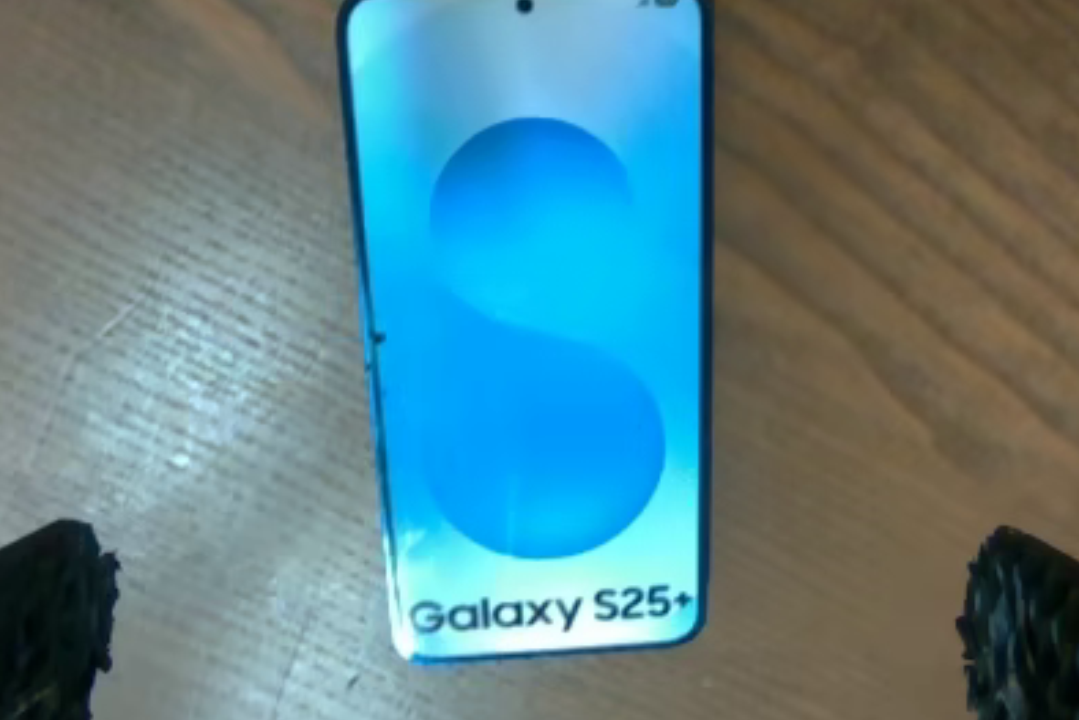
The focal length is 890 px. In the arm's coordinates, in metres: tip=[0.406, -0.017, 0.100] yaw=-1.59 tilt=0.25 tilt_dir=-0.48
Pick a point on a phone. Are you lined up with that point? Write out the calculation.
Phone: at (524, 83)
Spot straight below the gripper: (489, 308)
Gap right in the image ≈ 0.007 m
Gap up in the image ≈ 0.048 m
Image right, in the arm's axes = (cos(yaw), sin(yaw)) = (cos(-1.59), sin(-1.59)) = (-0.019, -1.000)
Image up, in the arm's axes = (-sin(yaw), cos(yaw)) = (1.000, -0.019)
Move = gap right × image right + gap up × image up = 0.007 × (-0.019, -1.000) + 0.048 × (1.000, -0.019) = (0.048, -0.008) m
New position = tip + move = (0.406, -0.017) + (0.048, -0.008) = (0.454, -0.025) m
Length of the move = √(0.048² + (-0.008)²) = 0.049 m
Lined up (within 0.02 m)? 0.049 ≥ 0.02, so no
